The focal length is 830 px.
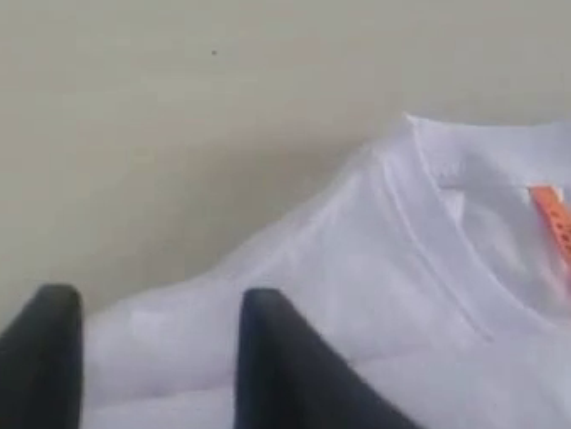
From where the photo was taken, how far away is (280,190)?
11.34 inches

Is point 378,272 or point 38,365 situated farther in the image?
point 378,272

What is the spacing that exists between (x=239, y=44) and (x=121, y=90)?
5.2cm

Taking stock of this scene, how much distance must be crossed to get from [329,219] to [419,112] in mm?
76

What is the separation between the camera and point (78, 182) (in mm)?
262

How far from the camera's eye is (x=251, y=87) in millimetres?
301

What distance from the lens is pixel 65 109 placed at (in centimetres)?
27.0

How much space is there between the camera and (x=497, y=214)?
31.5cm

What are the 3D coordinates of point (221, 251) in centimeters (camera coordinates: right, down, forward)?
(-2.1, 1.2, 27.0)

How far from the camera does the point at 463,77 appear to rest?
34.0 centimetres

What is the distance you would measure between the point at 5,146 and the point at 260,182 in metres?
0.09

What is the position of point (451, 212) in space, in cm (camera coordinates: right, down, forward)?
(5.8, -0.1, 30.8)

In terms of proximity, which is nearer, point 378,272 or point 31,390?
point 31,390

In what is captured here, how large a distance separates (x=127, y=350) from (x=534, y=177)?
169mm

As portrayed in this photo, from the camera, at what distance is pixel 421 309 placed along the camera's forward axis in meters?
0.28

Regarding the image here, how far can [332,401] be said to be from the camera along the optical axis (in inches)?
3.38

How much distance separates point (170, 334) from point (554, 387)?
132 millimetres

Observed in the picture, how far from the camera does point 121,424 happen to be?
0.24m

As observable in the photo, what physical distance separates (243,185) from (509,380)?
106 mm

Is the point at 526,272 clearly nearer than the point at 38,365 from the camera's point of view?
No

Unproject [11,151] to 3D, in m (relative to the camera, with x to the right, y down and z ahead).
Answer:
(-0.087, -0.020, 0.258)
